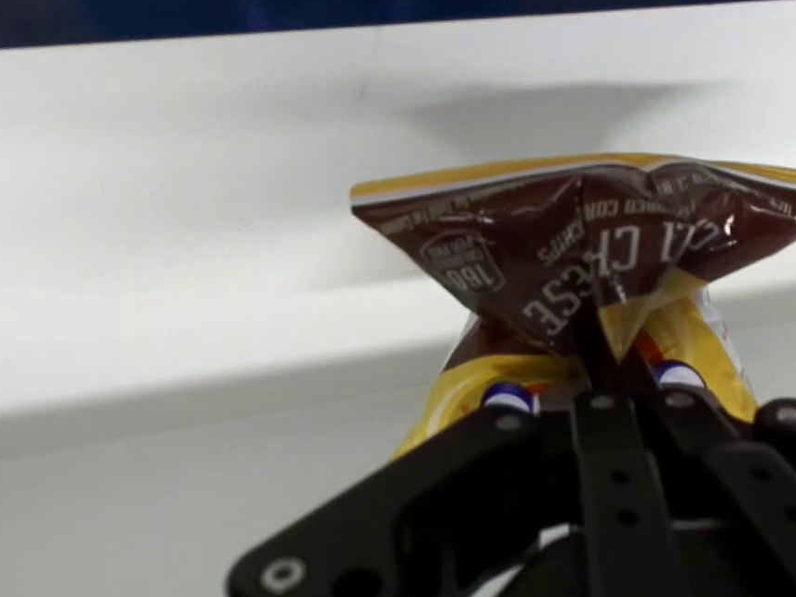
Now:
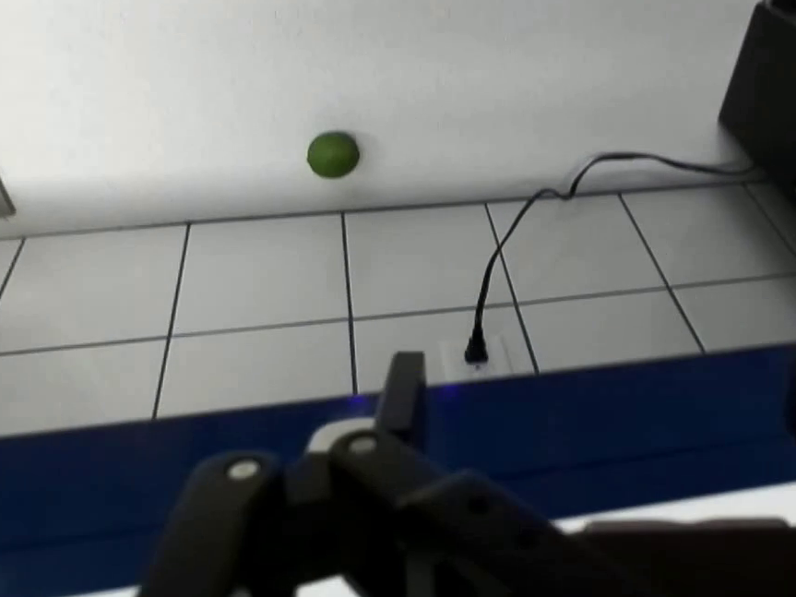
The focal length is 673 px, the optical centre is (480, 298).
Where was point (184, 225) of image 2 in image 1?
out of view
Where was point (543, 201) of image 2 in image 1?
out of view
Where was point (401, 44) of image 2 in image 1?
out of view
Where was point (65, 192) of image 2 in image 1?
out of view
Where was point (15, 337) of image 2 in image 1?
out of view
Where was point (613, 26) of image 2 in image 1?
out of view
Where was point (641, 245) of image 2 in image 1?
out of view
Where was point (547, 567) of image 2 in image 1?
on the gripper
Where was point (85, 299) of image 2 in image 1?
out of view
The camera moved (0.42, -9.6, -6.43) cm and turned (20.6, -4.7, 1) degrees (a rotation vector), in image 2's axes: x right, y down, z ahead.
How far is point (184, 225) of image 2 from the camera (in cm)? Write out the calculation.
Match in image 1: out of view, so can't triangulate
Depth ~ 89.4 cm
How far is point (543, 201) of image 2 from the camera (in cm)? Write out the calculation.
Match in image 1: out of view, so can't triangulate
Depth ~ 97.1 cm
